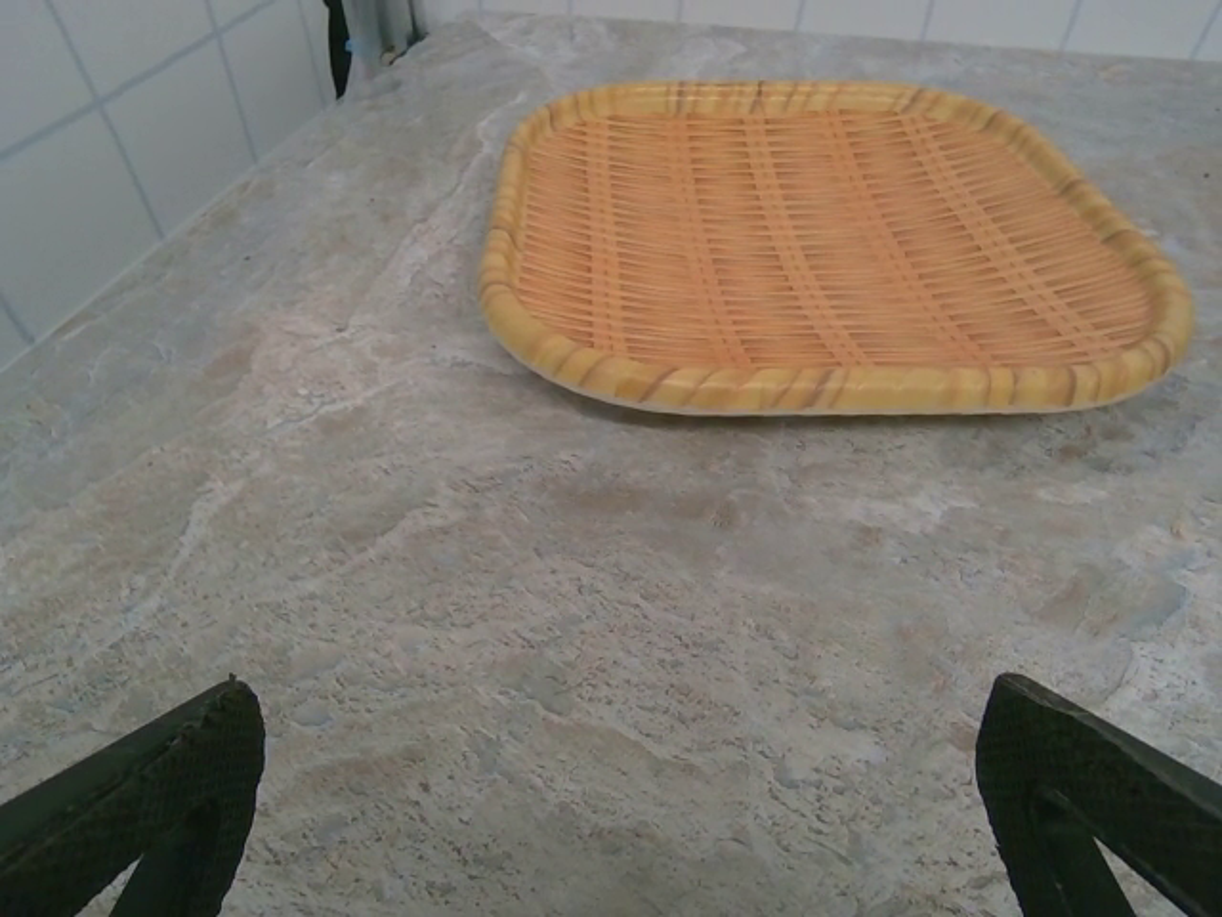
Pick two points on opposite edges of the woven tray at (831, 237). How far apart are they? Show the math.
True size: about 19.7 cm
Edges: (485, 249), (1158, 249)
Apparent size = 1158 - 485 = 673 px
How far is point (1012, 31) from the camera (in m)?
0.43
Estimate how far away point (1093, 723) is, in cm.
7.6
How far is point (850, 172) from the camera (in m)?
0.29
